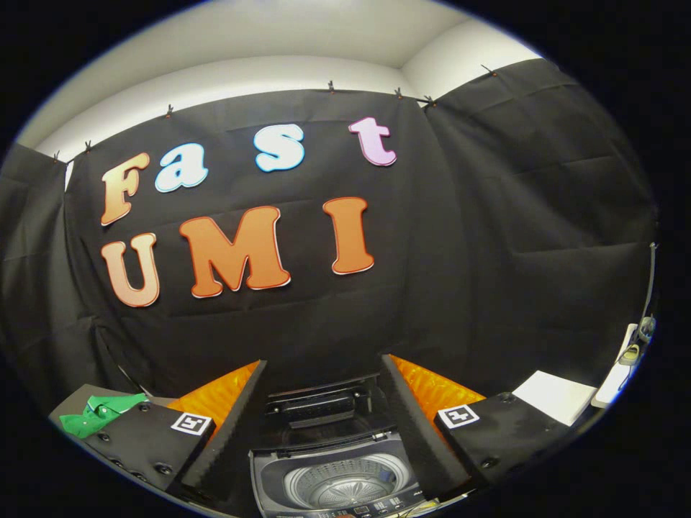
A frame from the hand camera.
From the viewpoint of this photo, the small square black-and-white marker at (x=192, y=423) is 5.1 centimetres away.
A string stretched from the small square black-and-white marker at (x=192, y=423) to the spot at (x=477, y=164) would measure 121.1 centimetres.
From the look of it, the spot at (x=477, y=164) is 88.2 centimetres from the camera.
The Euclidean distance from the spot at (x=320, y=401) to the spot at (x=134, y=271) measures 91.2 centimetres.
Ranking the spot at (x=320, y=401) and the spot at (x=300, y=238) by depth, the farther comes out as the spot at (x=300, y=238).
The z-distance from the camera to the spot at (x=484, y=261) is 91.1 centimetres.
